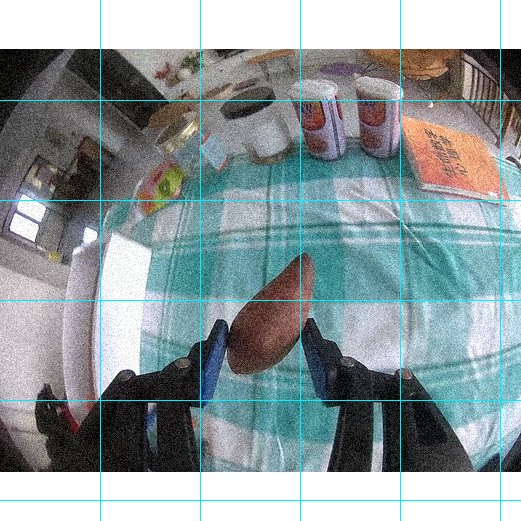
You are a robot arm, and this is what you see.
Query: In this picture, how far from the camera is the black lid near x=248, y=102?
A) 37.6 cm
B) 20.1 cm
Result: B) 20.1 cm
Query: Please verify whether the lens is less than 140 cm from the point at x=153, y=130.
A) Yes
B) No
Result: B) No
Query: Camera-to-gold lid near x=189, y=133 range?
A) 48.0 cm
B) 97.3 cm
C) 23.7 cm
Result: C) 23.7 cm
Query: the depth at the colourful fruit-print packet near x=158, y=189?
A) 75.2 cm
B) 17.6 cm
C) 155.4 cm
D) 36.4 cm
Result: D) 36.4 cm
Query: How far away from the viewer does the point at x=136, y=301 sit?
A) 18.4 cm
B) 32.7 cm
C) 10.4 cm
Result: B) 32.7 cm
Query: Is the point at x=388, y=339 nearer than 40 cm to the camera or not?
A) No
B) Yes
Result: B) Yes
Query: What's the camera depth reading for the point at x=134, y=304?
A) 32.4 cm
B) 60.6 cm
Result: A) 32.4 cm
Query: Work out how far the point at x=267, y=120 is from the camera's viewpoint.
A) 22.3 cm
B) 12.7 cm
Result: A) 22.3 cm
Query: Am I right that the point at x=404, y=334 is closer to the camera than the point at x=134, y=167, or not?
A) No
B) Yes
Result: B) Yes
